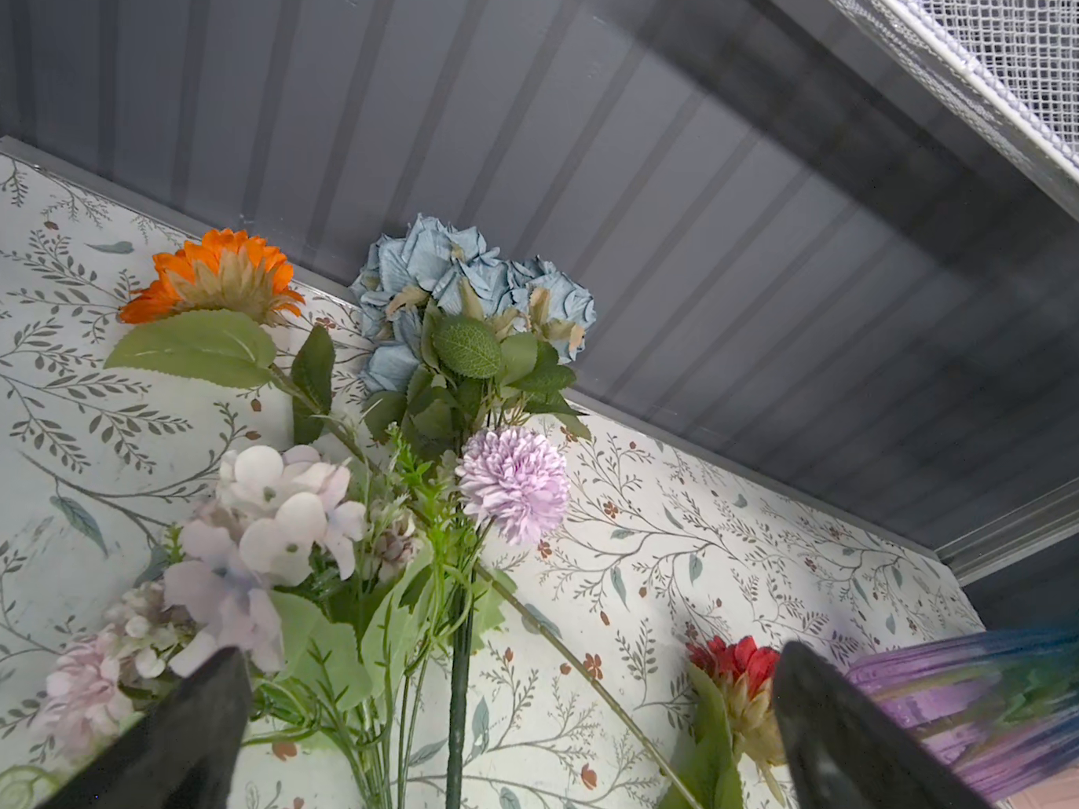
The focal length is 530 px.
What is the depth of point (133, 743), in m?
0.07
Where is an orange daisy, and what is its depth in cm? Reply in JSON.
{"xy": [220, 276], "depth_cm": 33.2}
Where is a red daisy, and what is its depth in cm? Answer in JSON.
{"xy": [733, 663], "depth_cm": 35.7}
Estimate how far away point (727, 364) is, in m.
0.56
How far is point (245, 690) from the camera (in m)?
0.09
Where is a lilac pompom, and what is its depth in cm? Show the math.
Position in the image: (513, 484)
Edges: (463, 494), (567, 478)
Size in pixels = √((567 − 463)² + (494 − 478)²) = 105 px
Physical size ≈ 5.3 cm
Depth = focal length × physical size ÷ size in pixels = 530 × 5.3 ÷ 105 = 26.8 cm
